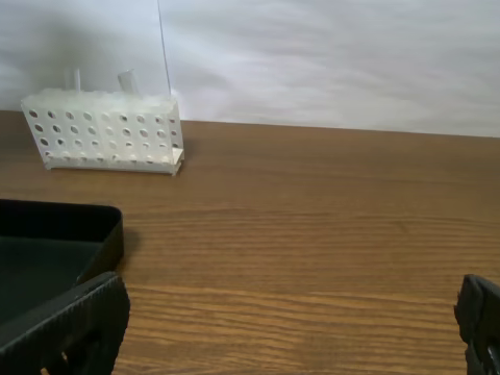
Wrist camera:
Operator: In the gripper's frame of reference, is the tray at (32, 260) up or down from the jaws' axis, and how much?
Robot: Down by 136 millimetres
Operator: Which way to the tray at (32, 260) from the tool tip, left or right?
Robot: Left
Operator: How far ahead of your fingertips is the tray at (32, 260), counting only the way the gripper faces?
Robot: 173 millimetres
